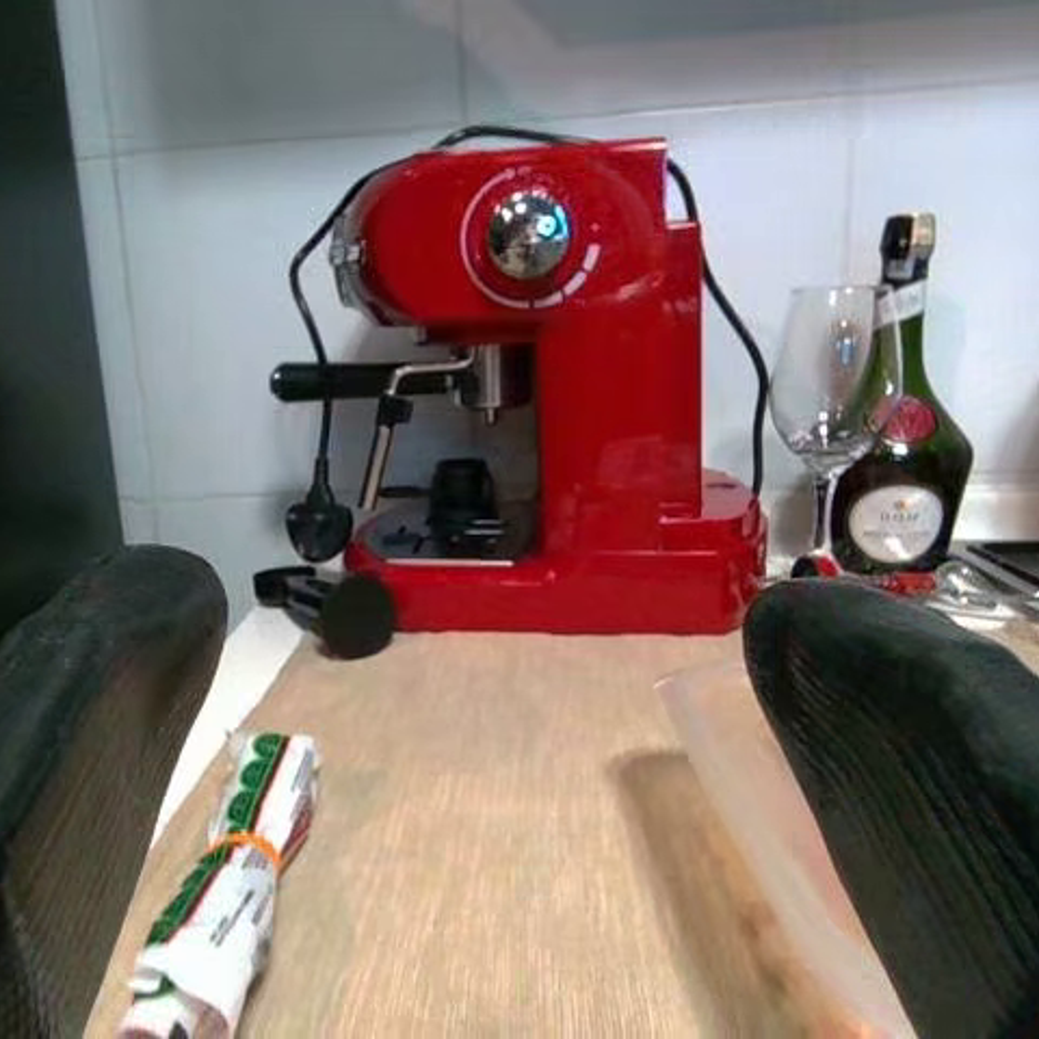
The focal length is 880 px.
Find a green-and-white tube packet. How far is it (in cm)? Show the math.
Location: (230, 873)
Edge pixels: (186, 875), (273, 913)
Apparent size = sqrt((273 - 186)**2 + (913 - 875)**2) = 95 px
Real size ~ 2.8 cm
Depth = focal length * real size / apparent size = 880 * 2.8 / 95 = 25.9 cm
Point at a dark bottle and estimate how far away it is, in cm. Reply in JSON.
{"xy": [897, 466], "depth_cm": 57.0}
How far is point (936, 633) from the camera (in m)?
0.07
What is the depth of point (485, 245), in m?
0.48
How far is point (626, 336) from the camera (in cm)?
49.0
